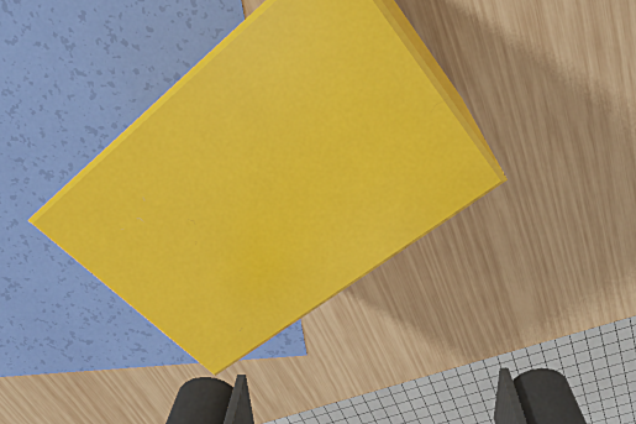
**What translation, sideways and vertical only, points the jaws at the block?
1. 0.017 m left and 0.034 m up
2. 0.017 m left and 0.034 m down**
1.

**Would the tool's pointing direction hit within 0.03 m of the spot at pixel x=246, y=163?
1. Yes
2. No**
2.

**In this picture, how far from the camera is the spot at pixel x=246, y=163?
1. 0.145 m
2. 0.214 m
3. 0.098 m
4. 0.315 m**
3.

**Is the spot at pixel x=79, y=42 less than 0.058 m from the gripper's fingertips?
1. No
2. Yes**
1.

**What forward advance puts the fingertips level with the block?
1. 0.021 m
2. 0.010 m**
1.

